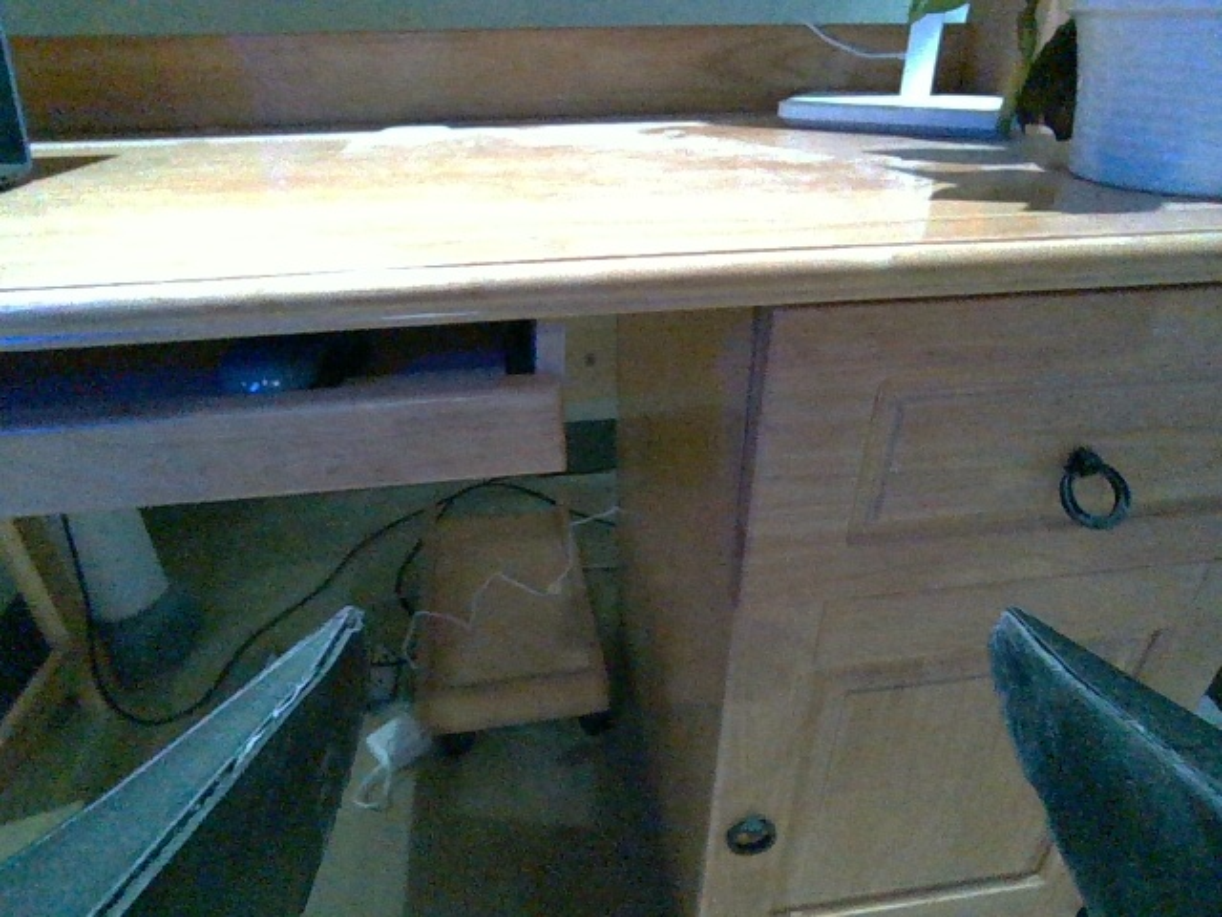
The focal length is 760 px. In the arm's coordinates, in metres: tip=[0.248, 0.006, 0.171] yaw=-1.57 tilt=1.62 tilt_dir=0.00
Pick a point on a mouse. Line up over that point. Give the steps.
Mouse: pixel (270, 369)
Spot straight below the gripper: (670, 758)
Offset right in the picture ≈ -0.163 m
Offset up in the picture ≈ 0.242 m
Picture right, in the arm's axes = (cos(yaw), sin(yaw)) = (cos(-1.57), sin(-1.57)) = (0.001, -1.000)
Picture up, in the arm's axes = (-sin(yaw), cos(yaw)) = (1.000, 0.001)
Move = offset right * picture right + offset up * picture up = -0.163 * (0.001, -1.000) + 0.242 * (1.000, 0.001) = (0.242, 0.163) m
Target = tip + move = (0.248, 0.006) + (0.242, 0.163) = (0.490, 0.169) m
Length of the move = sqrt(0.242^2 + 0.163^2) = 0.292 m
Lined up before moving (within 0.02 m)? 0.292 >= 0.02, so no
